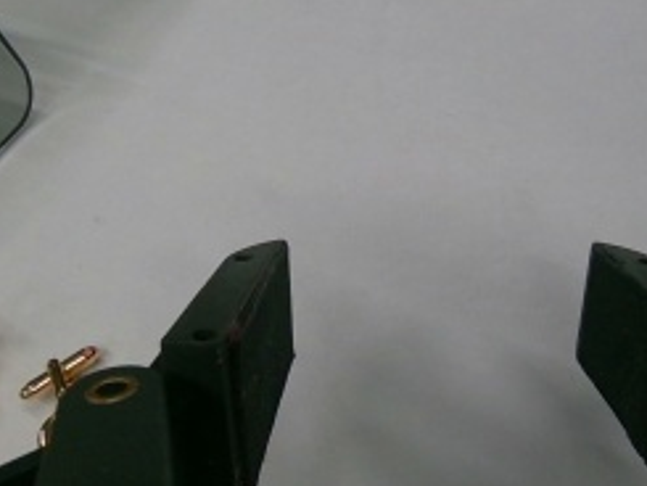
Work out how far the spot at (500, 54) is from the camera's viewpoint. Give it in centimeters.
16.8cm

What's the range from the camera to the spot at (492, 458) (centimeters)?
10.5cm

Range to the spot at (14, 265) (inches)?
6.3in

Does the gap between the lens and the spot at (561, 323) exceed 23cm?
nope

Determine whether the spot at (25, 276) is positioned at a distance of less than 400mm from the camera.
yep

